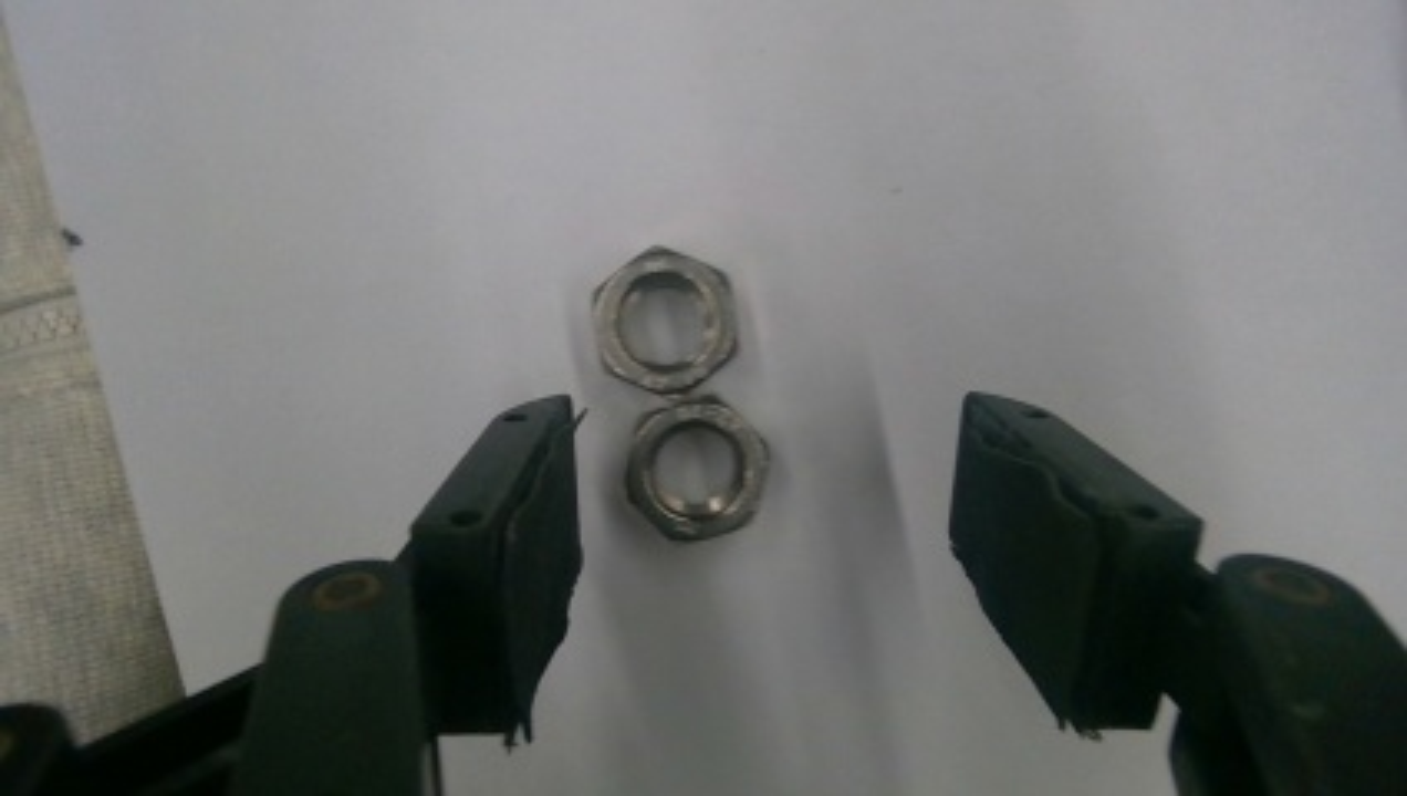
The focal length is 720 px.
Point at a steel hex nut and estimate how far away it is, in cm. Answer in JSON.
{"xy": [662, 270], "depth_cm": 11.1}
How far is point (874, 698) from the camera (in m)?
0.122
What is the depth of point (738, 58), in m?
0.119
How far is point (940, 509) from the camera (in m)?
0.122
